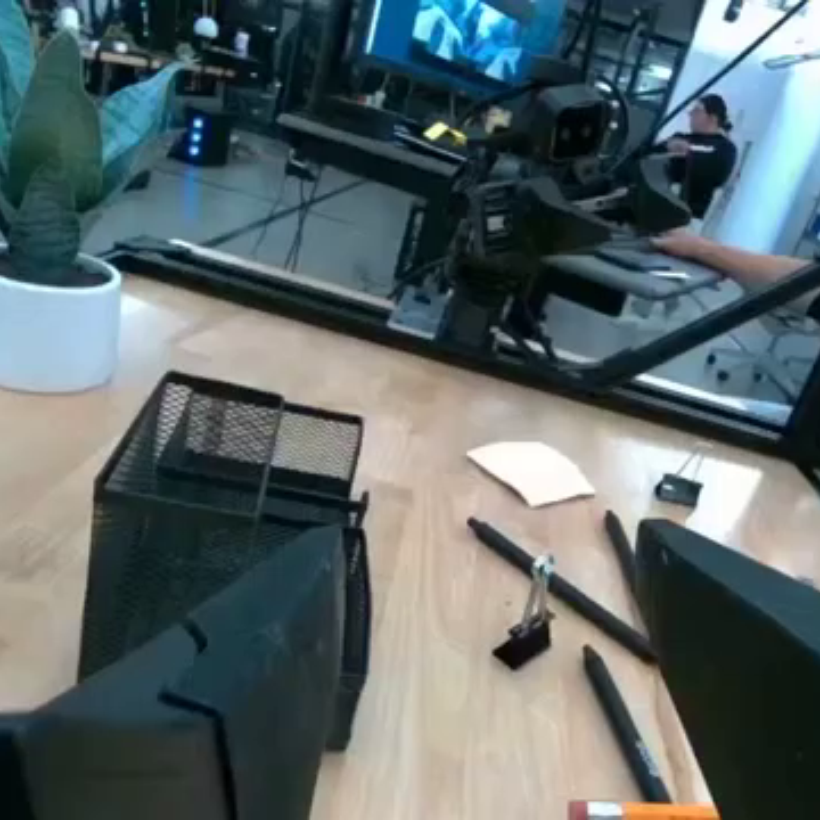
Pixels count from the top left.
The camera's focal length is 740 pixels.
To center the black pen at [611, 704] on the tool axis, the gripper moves 8 cm right and 19 cm down.
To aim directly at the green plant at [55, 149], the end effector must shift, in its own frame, up.
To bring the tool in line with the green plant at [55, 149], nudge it left.
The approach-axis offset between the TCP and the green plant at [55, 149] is 36 cm.
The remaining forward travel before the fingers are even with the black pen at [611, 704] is 18 cm.
